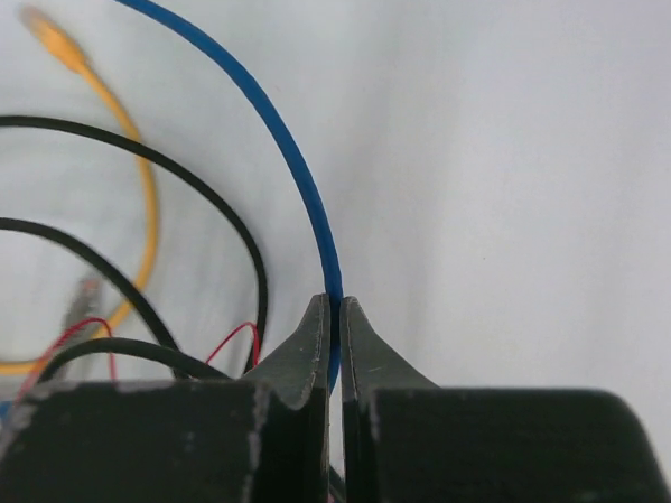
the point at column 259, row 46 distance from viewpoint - 27 centimeters
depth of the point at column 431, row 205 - 27 centimeters
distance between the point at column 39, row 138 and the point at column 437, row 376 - 28 centimeters
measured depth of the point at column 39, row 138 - 26 centimeters
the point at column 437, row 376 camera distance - 26 centimeters
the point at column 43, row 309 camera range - 26 centimeters
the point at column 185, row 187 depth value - 26 centimeters
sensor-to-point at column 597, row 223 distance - 27 centimeters
